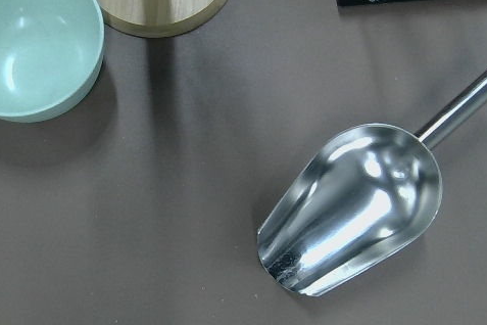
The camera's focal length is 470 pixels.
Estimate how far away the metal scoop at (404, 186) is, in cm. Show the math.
True size ≈ 8.9 cm
Edges: (366, 124), (428, 225)
Size in the image = √((428 − 366)² + (225 − 124)²) = 119 px
Depth = focal length × true size / size in the image = 470 × 8.9 / 119 = 35.2 cm
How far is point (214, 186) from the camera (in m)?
0.40
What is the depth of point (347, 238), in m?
0.37
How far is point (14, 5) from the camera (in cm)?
40.4
